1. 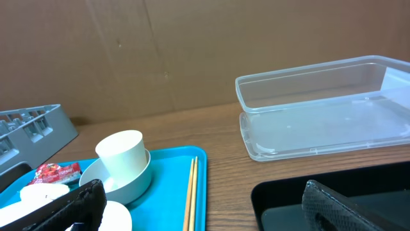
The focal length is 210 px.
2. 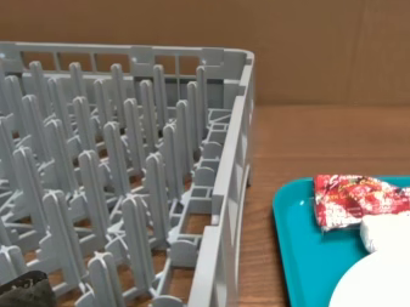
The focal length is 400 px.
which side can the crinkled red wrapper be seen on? right
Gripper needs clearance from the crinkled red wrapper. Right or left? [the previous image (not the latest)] right
